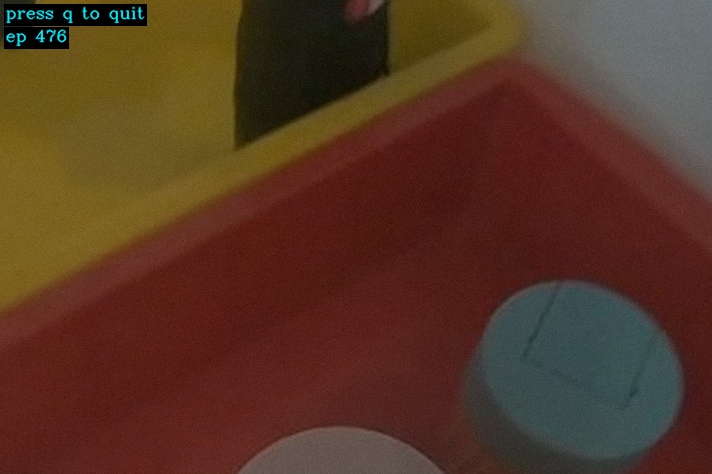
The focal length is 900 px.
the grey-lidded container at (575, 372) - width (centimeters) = 4.8
